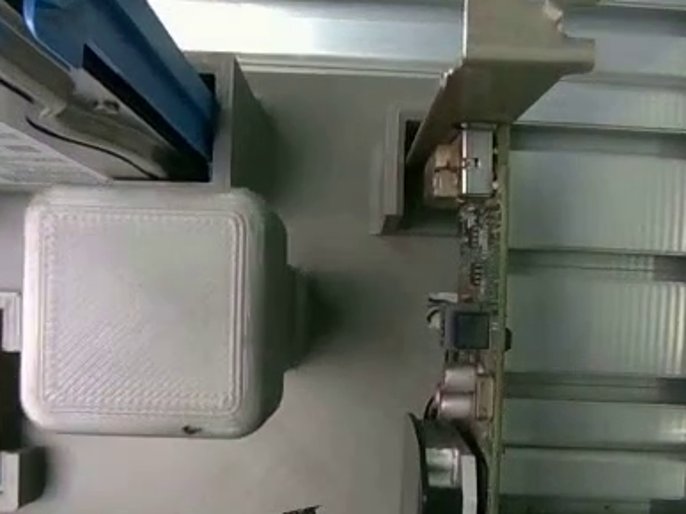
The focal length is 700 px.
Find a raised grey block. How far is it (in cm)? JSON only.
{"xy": [155, 312], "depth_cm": 7.7}
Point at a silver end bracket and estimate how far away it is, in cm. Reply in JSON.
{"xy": [516, 48], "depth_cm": 9.8}
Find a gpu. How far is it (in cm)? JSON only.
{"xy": [465, 312], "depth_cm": 14.8}
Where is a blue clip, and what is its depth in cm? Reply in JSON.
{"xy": [84, 22], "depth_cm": 10.0}
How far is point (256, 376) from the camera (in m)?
0.079
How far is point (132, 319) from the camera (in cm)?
7.7
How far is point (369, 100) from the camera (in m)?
0.217
